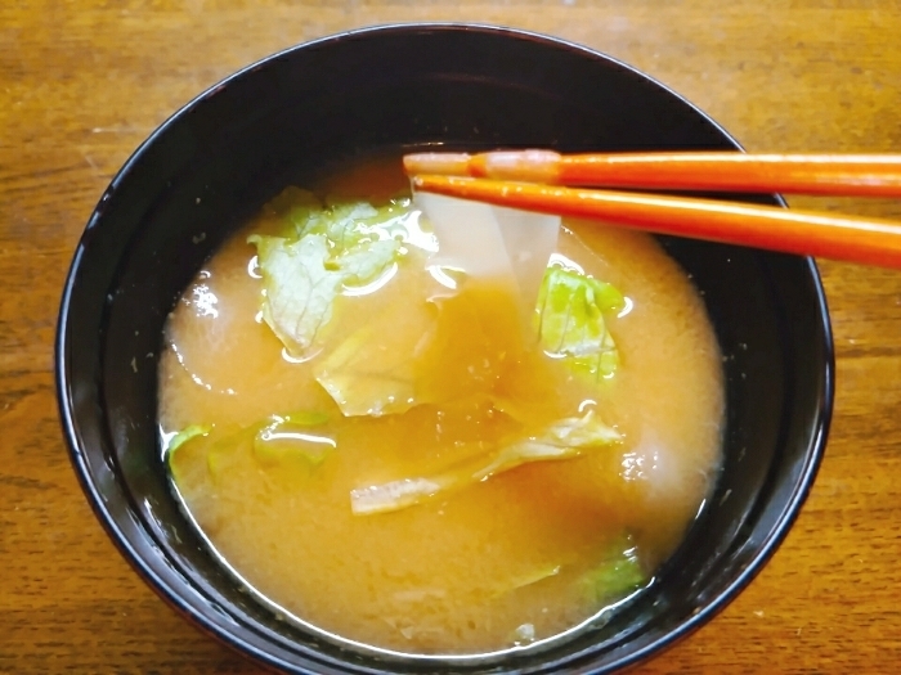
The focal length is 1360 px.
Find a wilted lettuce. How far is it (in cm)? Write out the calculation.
Pixel: (323, 260)
Edge pixels: (264, 319), (398, 199)
Apparent span = √((398 − 264)² + (319 − 199)²) = 180 px
Real span ≈ 3.0 cm
Depth = focal length × real span / apparent span = 1360 × 3.0 / 180 = 22.7 cm
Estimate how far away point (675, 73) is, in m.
0.24
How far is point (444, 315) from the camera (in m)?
0.22
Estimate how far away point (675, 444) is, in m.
0.22
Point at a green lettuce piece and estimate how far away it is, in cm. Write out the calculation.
Pixel: (500, 462)
Edge pixels: (350, 508), (613, 428)
Apparent span = √((613 − 350)² + (508 − 428)²) = 275 px
Real span ≈ 4.2 cm
Depth = focal length × real span / apparent span = 1360 × 4.2 / 275 = 20.8 cm
